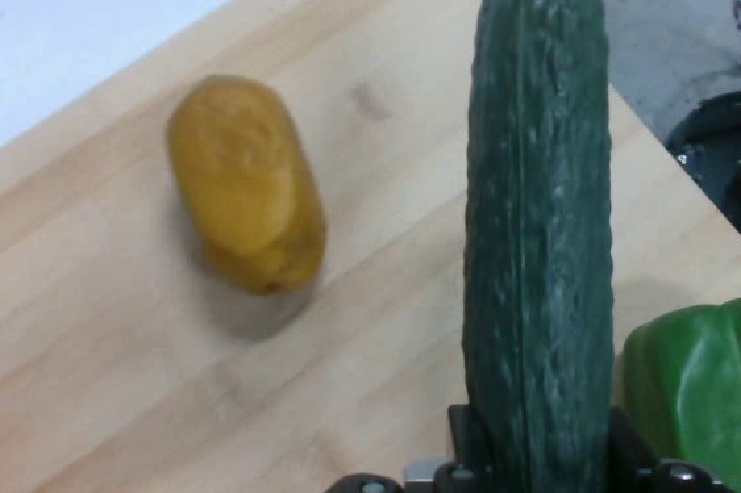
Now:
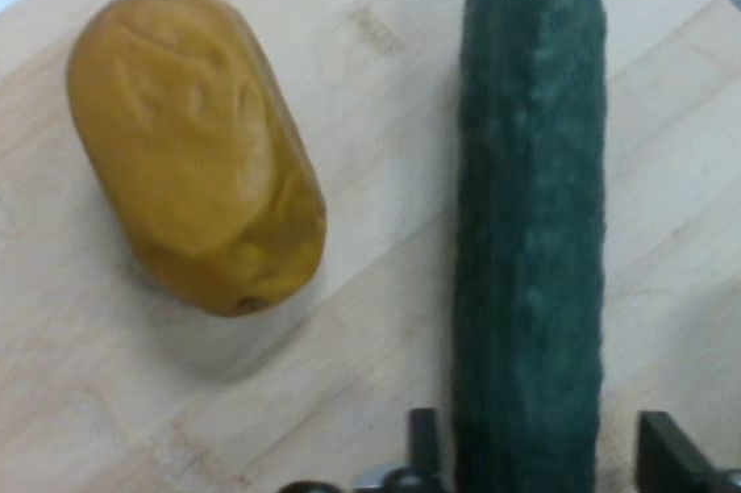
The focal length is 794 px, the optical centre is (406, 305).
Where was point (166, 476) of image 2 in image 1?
[211, 400]
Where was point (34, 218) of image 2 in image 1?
[129, 222]
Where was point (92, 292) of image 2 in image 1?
[167, 274]
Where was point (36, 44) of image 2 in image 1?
[134, 100]
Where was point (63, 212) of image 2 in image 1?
[149, 218]
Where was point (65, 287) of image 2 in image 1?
[148, 270]
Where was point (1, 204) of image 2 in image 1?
[107, 211]
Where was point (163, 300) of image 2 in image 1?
[215, 282]
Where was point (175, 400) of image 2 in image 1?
[219, 350]
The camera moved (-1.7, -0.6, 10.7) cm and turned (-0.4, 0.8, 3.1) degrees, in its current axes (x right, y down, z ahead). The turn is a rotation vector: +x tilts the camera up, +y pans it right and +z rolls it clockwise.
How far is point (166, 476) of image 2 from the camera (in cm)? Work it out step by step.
Match in image 1: (211, 400)
Lens distortion: small
Without the rotation = (211, 400) rotated by (0.4, -0.8, -3.1) degrees = (205, 405)
Parallax in y = 405 - 476 = -71 px
Pixels from centre = 405 - 305 = 100 px
Depth = (focal length * move down - pixels from centre * move ahead) / parallax = (794 * (-0.6) - 100 * 10.7) / (-71) = (-476.4 - 1070) / (-71) = -1546.4 / (-71) = 21.8 cm
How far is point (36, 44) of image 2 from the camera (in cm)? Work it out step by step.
Match in image 1: (134, 100)
Lens distortion: small
Without the rotation = (134, 100) rotated by (0.4, -0.8, -3.1) degrees = (110, 108)
Parallax in x = 110 - 36 = 74 px
Pixels from centre = 110 - 406 = -296 px
Depth = (focal length * move right - pixels from centre * move ahead) / parallax = (794 * (-1.7) - (-296) * 10.7) / 74 = (-1349.8 - (-3167.2)) / 74 = 1817.4 / 74 = 24.6 cm
